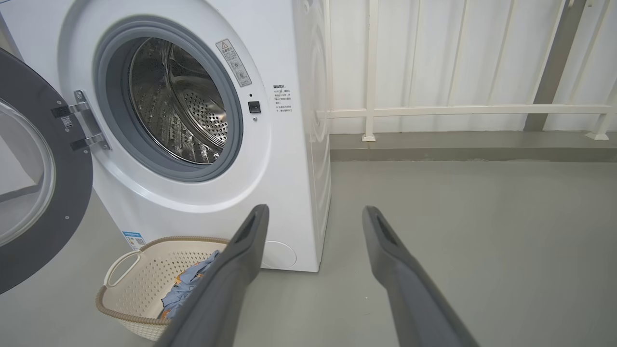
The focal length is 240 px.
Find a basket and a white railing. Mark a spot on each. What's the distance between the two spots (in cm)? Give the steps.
Basket: at (129, 297), depth ≈ 54.3 cm
White railing: at (391, 112), depth ≈ 115.0 cm
Offset in the image plane ≈ 100.9 cm
Depth offset = 115.0 − 54.3 = 60.7 cm
Distance = √(offset in the image plane² + depth offset²) = √(100.9² + 60.7²) = 117.8 cm
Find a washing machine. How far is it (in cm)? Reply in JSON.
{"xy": [164, 93], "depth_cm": 67.9}
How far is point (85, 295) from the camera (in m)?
0.64
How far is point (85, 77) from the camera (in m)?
0.47
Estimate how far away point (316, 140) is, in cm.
53.3
